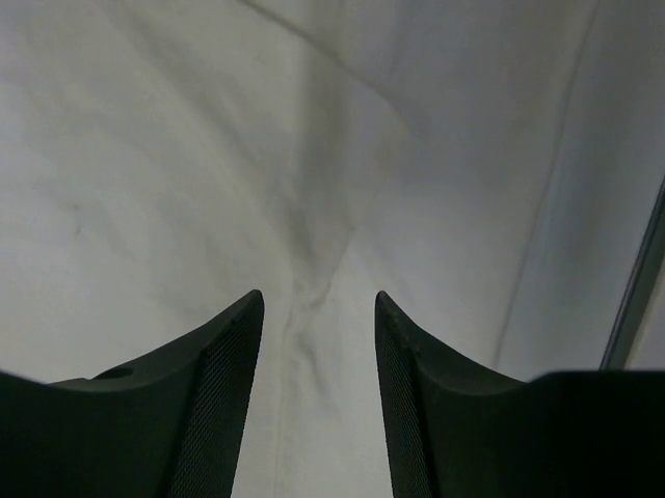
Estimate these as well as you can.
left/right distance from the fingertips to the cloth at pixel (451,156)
The side-to-side move that centers the gripper on the cloth at pixel (451,156) is 5.9 cm right.
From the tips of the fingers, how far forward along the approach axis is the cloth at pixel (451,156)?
The fingertips would draw level with the cloth at pixel (451,156) after a forward move of 6.8 cm.
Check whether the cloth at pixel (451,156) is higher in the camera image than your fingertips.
Yes.
